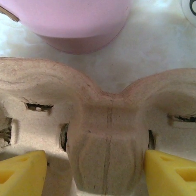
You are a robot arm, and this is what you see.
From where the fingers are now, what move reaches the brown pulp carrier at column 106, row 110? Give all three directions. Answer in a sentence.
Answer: Along the gripper's own axes, the brown pulp carrier at column 106, row 110 is offset from the fingertips by 0.2 inches right, 1.0 inches up and 0.3 inches forward.
